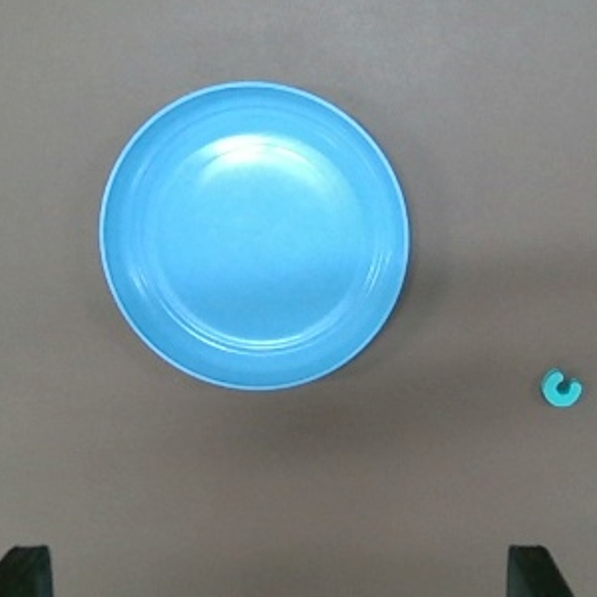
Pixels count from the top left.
The breadth of the blue plate near (255, 233) is about 20 cm.
Along the camera's viewing axis, the blue plate near (255, 233) is 51 cm out.
